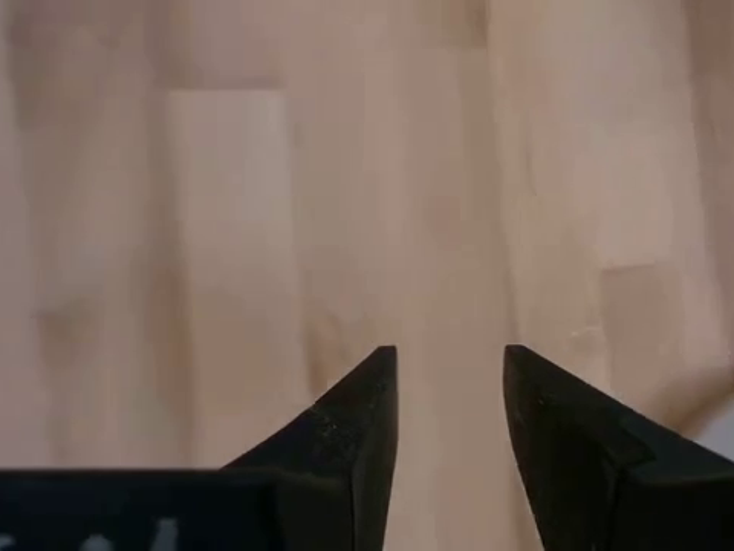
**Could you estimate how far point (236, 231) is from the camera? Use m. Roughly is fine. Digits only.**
0.20

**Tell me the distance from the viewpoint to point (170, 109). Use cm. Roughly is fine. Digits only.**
19

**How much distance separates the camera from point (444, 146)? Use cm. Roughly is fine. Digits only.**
21

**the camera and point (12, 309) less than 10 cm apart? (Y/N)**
N

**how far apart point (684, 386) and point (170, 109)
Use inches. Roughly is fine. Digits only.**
10

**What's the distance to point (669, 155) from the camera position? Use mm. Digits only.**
235

